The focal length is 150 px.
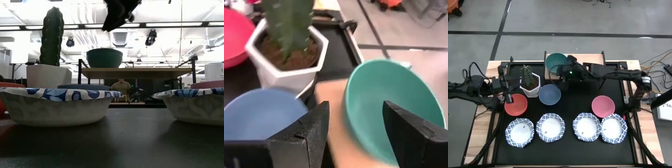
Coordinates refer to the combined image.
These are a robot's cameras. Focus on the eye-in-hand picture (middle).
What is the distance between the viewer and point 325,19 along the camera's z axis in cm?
52.7

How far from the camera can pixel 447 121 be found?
1.644 metres

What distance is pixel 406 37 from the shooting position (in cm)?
216.7

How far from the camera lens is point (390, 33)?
6.865 feet

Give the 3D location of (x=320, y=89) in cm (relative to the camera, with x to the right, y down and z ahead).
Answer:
(-2.4, 0.9, 24.4)

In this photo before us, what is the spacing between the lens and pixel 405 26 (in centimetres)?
230.2

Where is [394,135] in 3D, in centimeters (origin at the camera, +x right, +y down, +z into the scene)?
(3.5, 3.1, 8.8)

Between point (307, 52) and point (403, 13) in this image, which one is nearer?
point (307, 52)

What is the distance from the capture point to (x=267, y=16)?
21.9cm

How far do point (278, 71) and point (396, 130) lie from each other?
230mm

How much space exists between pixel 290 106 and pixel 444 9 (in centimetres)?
342.5

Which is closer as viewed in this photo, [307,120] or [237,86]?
[307,120]

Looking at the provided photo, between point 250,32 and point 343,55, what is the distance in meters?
0.256

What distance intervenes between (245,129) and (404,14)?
2.817 m

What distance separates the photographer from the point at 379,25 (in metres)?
2.090

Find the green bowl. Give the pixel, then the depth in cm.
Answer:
(372, 100), 24.3 cm

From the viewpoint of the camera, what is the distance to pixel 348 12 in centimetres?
200.7

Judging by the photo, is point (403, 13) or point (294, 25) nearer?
point (294, 25)
